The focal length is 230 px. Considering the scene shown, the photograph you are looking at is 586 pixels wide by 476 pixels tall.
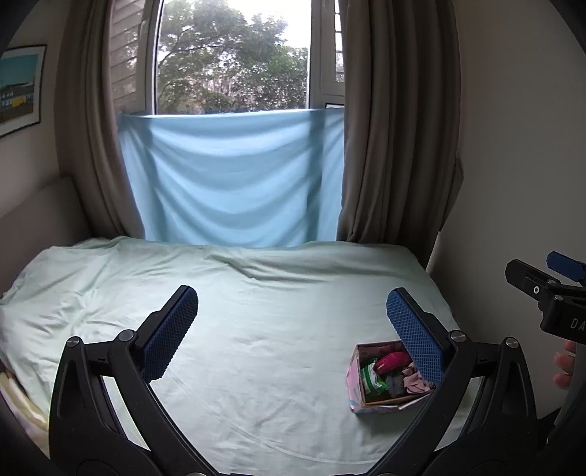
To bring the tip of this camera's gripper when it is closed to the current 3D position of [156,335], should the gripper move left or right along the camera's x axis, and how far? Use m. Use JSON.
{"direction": "left", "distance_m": 0.054}

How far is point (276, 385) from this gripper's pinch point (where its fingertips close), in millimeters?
500

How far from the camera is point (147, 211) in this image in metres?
1.13

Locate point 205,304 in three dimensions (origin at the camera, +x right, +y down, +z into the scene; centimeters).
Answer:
(-30.2, 24.8, 71.0)

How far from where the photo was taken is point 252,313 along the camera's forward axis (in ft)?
2.28

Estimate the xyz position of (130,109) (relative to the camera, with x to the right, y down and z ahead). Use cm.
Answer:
(-95.5, -72.5, 91.7)

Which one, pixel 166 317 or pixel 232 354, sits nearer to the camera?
pixel 166 317

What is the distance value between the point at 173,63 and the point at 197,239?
1.05 m

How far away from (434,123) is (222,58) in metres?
1.07

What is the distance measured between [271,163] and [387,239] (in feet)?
2.22

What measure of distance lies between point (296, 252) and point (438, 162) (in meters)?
0.76

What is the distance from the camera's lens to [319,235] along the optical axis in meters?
1.23

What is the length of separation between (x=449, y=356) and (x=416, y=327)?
0.072 feet

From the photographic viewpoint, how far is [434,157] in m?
0.81

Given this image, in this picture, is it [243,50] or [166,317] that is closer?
[166,317]

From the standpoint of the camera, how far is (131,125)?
896 mm

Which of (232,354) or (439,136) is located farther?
(439,136)

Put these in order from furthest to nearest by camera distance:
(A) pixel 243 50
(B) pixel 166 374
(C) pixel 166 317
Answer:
(A) pixel 243 50
(B) pixel 166 374
(C) pixel 166 317

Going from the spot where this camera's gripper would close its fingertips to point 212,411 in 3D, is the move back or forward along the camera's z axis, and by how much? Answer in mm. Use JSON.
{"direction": "forward", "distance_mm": 262}

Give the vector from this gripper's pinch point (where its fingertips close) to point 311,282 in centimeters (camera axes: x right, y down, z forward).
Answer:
(7.0, 15.2, 69.3)

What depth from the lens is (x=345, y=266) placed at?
864mm

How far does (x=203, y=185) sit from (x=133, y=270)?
0.55 metres

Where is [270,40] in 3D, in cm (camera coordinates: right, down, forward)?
(-11.3, -97.7, 82.6)

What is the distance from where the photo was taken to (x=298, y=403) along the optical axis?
43.3 centimetres

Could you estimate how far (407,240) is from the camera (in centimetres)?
105.0

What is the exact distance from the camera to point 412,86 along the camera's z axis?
2.208 ft

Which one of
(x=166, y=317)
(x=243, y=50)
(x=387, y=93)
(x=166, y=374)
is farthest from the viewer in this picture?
(x=243, y=50)
